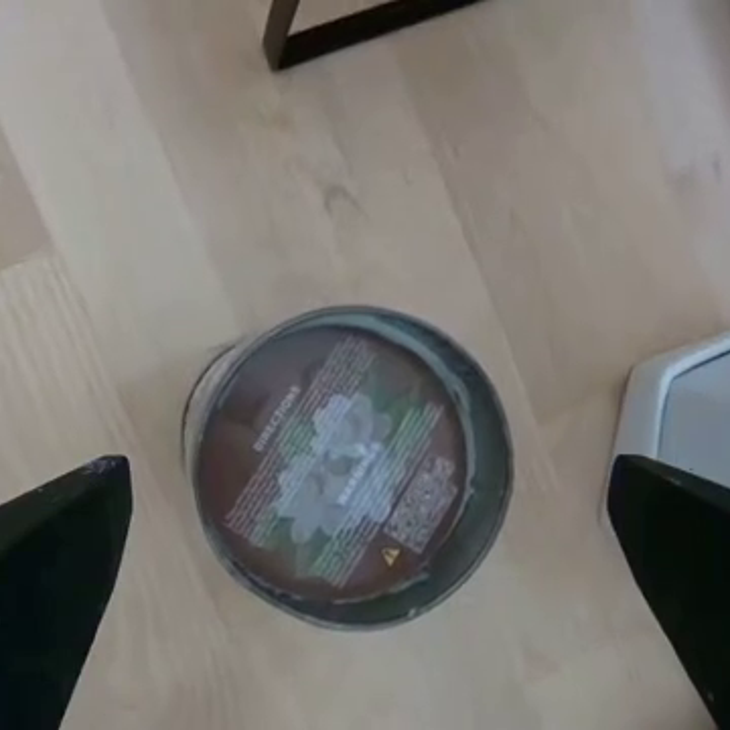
What is the current distance between the fingertips and the round can at (347,447)?
2.1 in.
